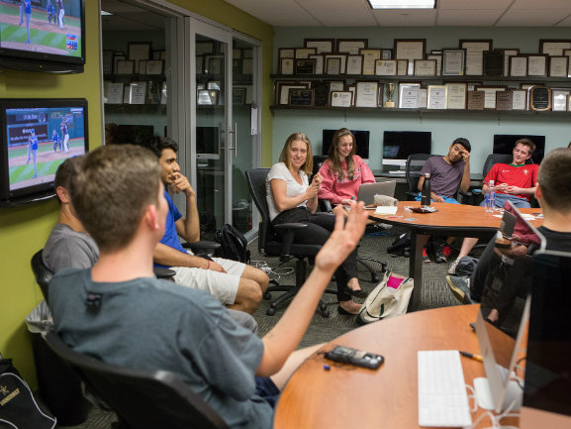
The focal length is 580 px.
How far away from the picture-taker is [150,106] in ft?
17.7

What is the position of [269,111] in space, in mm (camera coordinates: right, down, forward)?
(-187, -1218, 6916)

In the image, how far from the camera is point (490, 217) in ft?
12.4

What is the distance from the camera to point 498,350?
3.98 feet

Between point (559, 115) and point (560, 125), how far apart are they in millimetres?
112

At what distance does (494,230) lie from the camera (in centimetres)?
347

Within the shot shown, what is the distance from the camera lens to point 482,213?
3931mm

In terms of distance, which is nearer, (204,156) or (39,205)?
(39,205)

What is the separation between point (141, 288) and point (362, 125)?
5931mm

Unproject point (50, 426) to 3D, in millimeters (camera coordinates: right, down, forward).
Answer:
(-959, 867, 2410)

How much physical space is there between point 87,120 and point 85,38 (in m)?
0.42

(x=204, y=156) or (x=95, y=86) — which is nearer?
(x=95, y=86)

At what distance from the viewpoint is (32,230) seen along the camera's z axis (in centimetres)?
272

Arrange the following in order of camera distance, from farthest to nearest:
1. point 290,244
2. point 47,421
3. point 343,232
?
point 290,244 → point 47,421 → point 343,232

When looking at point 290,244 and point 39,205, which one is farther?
point 290,244

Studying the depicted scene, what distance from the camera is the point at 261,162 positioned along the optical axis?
22.0ft

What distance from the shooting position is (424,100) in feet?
21.4

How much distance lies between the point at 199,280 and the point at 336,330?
117 cm

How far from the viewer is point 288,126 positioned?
7.00m

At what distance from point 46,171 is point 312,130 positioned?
4.56 m

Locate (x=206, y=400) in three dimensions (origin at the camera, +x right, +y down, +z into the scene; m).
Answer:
(-0.16, 0.37, 1.18)

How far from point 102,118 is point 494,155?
438 centimetres

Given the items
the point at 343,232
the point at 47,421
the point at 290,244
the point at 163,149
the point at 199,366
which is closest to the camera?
the point at 199,366
